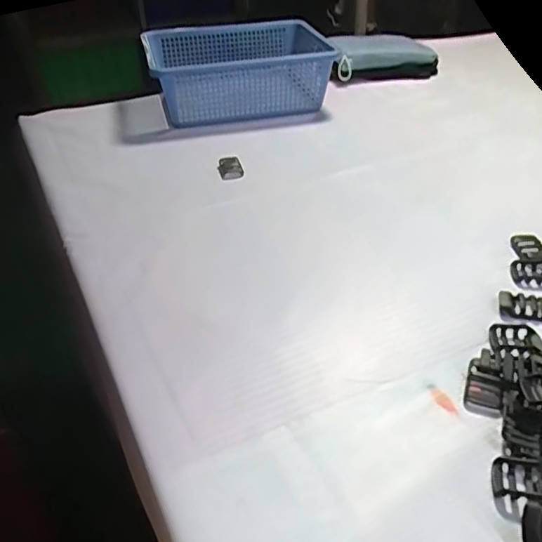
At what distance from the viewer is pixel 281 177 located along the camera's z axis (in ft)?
2.172

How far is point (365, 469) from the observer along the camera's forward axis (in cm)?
33.4

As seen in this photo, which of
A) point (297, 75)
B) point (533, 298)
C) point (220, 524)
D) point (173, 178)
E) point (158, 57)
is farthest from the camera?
point (158, 57)

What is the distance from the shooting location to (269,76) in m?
0.790

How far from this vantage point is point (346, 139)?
2.457 feet

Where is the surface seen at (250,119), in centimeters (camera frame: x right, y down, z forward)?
(-3.1, -22.6, 80.5)

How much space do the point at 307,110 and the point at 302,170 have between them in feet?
0.644

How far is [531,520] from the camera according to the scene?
287 millimetres

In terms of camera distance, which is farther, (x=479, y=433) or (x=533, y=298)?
(x=533, y=298)

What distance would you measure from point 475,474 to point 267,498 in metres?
0.126

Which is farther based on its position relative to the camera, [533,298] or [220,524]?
[533,298]

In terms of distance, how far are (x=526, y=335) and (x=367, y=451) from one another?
169 millimetres

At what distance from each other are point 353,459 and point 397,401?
0.183 ft

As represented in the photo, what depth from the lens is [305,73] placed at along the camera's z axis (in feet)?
2.625

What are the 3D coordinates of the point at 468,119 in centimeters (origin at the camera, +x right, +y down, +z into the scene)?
(29.1, -22.3, 79.1)

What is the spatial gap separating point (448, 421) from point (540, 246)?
0.242m

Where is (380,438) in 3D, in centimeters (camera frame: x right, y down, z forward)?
(7.2, 10.9, 35.0)

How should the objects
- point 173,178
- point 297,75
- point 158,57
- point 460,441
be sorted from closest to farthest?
point 460,441, point 173,178, point 297,75, point 158,57

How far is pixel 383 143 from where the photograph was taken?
0.731m

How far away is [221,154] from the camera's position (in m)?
0.695

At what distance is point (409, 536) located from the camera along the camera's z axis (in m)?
0.300

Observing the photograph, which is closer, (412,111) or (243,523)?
(243,523)

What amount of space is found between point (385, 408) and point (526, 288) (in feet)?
0.620
